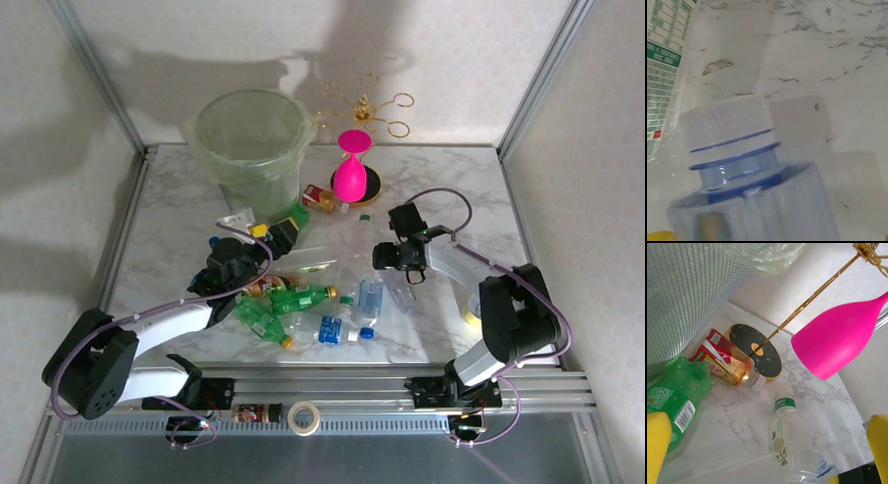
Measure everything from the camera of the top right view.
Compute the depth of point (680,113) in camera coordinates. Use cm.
approx. 14 cm
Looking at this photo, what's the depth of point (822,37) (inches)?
approx. 5 in
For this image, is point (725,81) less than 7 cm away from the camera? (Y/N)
N
